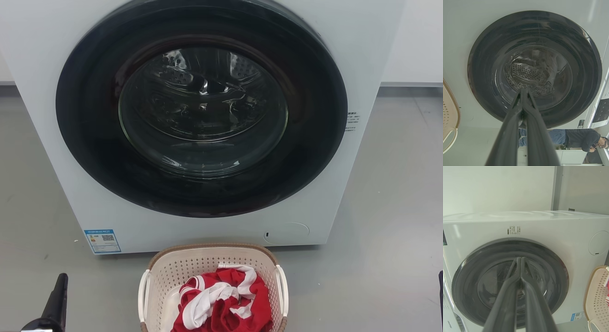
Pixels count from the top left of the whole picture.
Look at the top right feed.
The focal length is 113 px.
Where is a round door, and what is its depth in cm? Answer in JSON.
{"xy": [489, 57], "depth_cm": 38.8}
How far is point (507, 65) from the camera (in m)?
0.446
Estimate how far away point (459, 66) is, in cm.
43.0
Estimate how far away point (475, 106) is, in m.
0.538
